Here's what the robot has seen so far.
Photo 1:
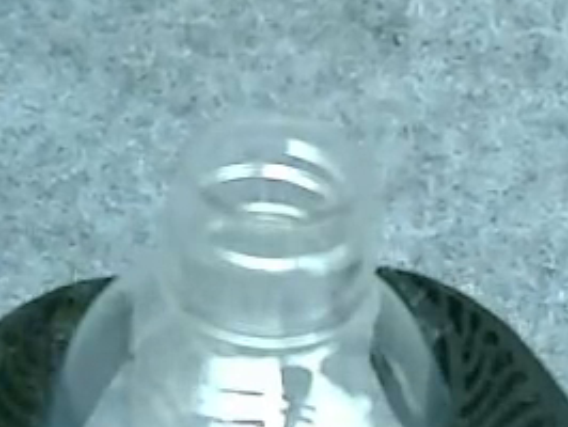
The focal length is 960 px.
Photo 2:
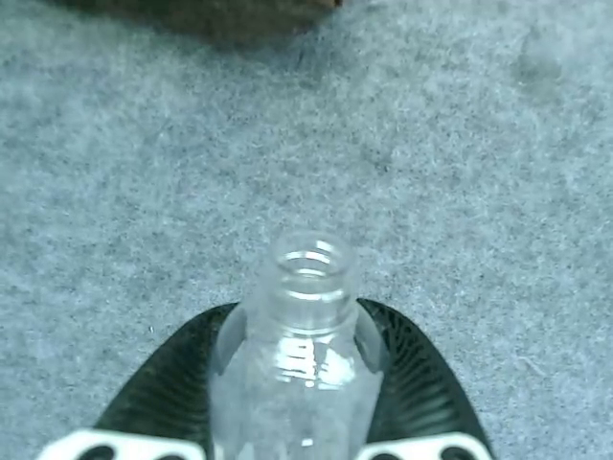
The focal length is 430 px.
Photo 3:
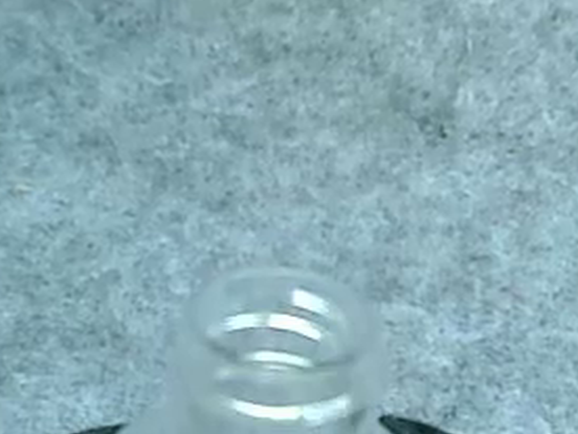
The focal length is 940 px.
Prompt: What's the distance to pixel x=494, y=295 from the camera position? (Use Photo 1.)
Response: 19 centimetres.

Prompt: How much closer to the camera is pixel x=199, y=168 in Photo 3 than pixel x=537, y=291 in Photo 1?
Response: 3 centimetres.

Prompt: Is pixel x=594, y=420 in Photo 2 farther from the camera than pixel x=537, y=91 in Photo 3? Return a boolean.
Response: True

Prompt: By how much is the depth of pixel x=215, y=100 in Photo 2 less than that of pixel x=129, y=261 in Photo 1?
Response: 3 centimetres.

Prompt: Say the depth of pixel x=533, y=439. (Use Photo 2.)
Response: 20 centimetres.

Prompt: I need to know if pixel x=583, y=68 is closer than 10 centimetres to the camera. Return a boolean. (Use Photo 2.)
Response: False

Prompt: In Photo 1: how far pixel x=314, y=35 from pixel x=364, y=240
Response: 4 centimetres.

